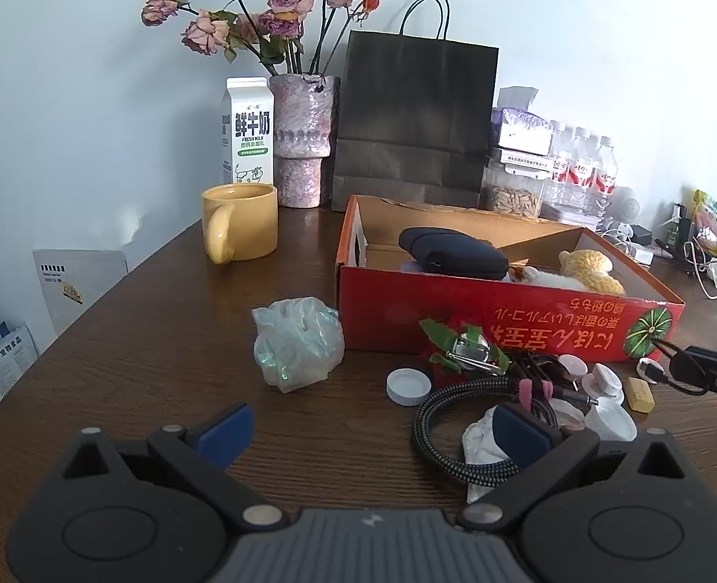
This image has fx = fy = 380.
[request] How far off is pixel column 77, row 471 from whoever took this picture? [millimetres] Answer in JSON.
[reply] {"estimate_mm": 64}
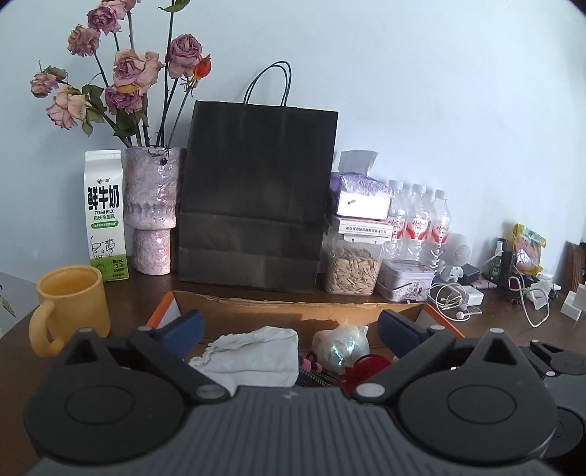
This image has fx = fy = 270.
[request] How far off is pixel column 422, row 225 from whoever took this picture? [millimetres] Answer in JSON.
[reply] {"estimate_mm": 555}
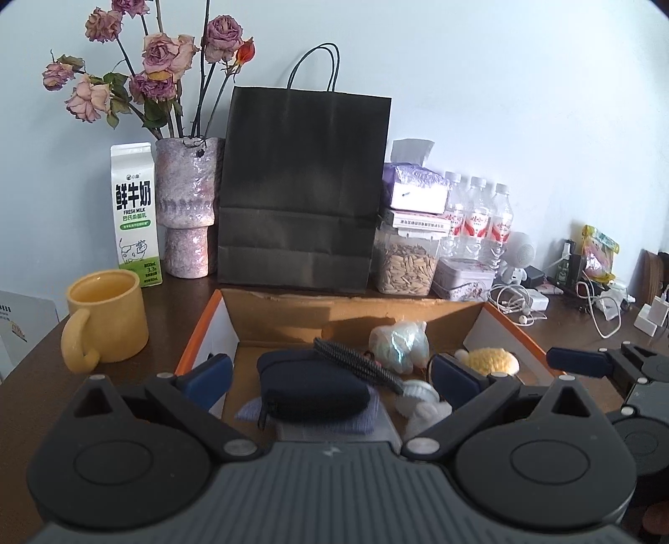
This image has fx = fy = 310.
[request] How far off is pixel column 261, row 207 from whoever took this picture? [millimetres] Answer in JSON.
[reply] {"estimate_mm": 477}
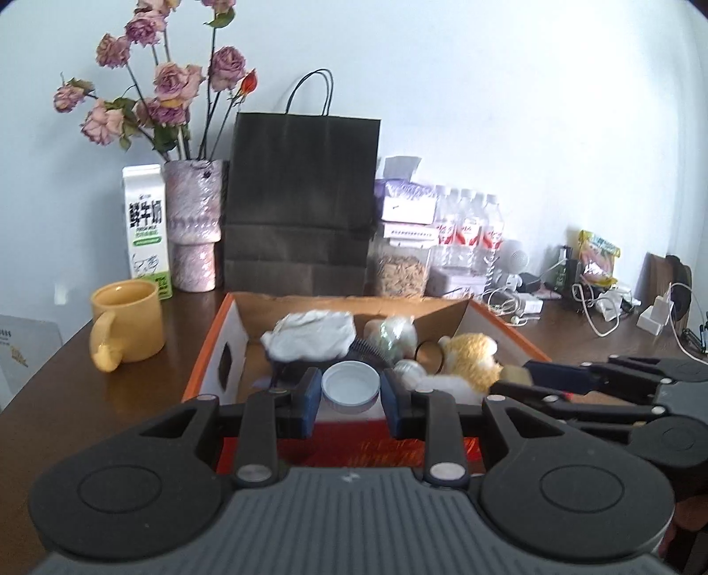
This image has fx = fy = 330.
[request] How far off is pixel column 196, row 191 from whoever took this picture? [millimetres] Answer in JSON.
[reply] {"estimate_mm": 495}
